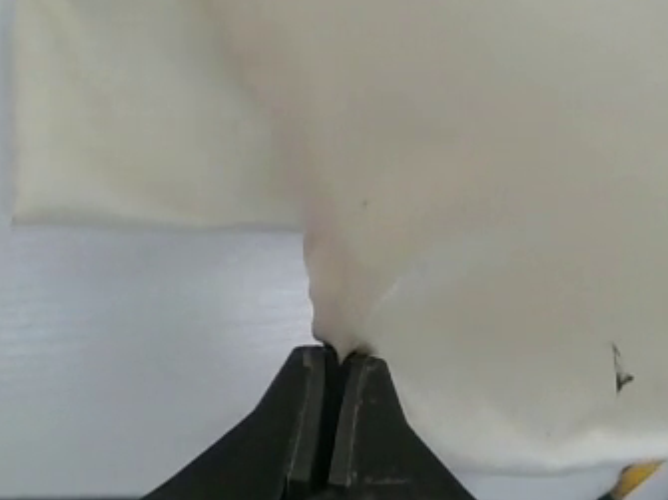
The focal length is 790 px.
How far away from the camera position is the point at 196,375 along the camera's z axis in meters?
0.322

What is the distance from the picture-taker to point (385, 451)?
94 millimetres

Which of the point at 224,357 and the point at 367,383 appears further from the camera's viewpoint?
the point at 224,357

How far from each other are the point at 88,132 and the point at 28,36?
3.5 centimetres

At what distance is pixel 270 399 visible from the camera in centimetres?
11.6

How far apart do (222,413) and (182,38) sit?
0.510 feet

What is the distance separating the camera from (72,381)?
0.304 metres

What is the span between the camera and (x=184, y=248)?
299mm

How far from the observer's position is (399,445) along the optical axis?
97 mm

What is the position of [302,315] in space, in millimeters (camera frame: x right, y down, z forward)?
(-13, 28, 327)

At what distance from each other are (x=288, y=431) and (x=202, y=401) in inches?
9.26

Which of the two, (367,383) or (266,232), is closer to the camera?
(367,383)

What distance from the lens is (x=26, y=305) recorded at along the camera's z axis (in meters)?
0.287

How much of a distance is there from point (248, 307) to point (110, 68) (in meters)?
0.106

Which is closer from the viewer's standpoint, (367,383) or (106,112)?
(367,383)

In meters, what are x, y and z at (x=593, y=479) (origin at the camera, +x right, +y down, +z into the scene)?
(0.155, 0.137, 0.455)

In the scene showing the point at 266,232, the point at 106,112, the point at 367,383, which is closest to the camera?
the point at 367,383

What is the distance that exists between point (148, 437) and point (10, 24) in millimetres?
168

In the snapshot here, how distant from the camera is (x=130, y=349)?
30.8cm

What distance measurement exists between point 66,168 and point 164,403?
0.106 m

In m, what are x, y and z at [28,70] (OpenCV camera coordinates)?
(-0.098, -0.058, 0.259)

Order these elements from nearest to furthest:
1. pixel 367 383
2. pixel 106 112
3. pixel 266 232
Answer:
pixel 367 383
pixel 106 112
pixel 266 232

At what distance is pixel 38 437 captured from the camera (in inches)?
12.11
